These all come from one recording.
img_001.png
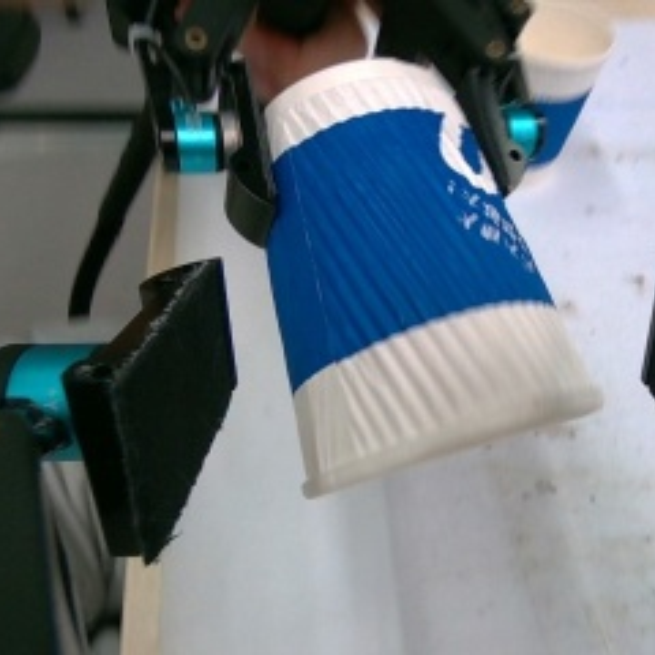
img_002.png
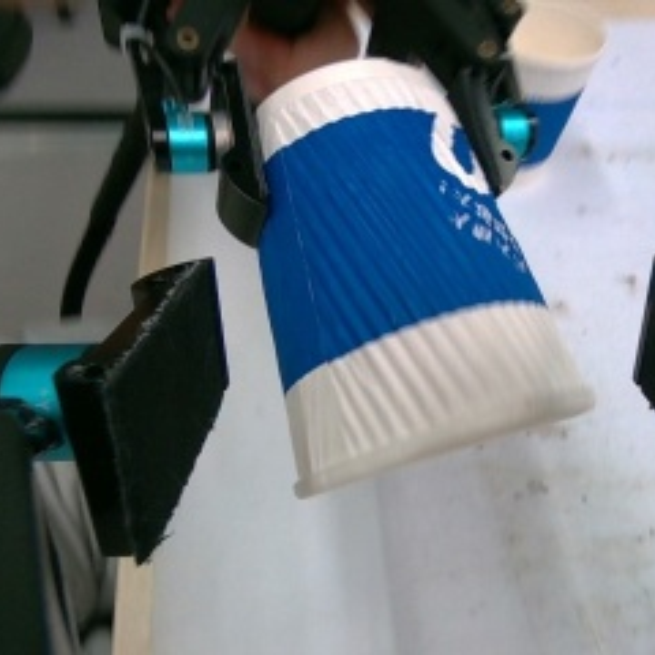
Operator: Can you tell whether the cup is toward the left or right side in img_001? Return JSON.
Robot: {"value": "right"}
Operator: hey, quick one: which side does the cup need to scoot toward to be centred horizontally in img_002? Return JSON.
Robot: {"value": "left"}
